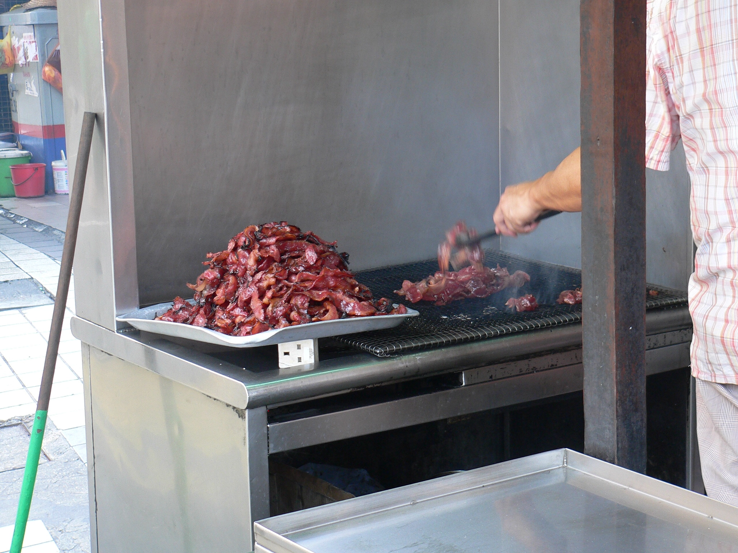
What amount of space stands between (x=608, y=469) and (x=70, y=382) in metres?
4.82

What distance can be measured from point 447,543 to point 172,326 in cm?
113

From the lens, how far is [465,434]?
135 inches

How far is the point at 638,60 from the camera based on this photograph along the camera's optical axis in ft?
4.57

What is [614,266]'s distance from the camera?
4.72ft

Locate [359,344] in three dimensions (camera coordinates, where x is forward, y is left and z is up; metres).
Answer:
(2.23, 0.03, -0.19)

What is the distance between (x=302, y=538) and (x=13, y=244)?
30.7ft

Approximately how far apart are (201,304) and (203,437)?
40cm

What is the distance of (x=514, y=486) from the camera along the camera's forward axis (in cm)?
141

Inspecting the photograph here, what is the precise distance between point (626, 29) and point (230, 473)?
1378mm

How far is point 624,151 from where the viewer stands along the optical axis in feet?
4.60

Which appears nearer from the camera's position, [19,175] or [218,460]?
[218,460]

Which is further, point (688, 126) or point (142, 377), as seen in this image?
point (142, 377)

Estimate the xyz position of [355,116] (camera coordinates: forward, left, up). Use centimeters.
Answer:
(324, 6, 64)

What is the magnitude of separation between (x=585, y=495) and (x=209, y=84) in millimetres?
2022

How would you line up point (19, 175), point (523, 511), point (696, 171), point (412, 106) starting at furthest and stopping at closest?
point (19, 175) → point (412, 106) → point (696, 171) → point (523, 511)

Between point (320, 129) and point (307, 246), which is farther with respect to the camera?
point (320, 129)

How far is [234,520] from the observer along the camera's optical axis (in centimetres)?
205

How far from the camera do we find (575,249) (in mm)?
3395

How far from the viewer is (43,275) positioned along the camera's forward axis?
822cm

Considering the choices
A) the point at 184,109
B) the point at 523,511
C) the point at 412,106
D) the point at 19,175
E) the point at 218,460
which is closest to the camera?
the point at 523,511

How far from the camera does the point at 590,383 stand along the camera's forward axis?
4.99 feet

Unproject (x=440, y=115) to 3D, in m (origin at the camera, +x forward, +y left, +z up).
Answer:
(3.49, -0.31, 0.69)
